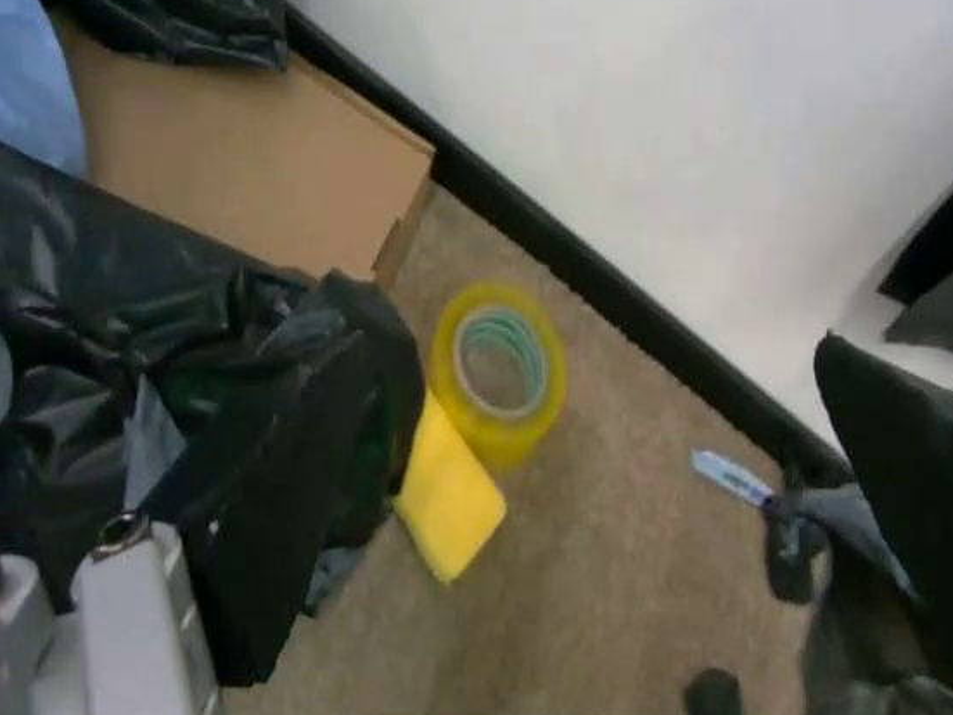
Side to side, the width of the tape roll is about 11.8 centimeters.
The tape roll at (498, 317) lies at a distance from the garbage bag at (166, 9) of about 31.7 centimeters.
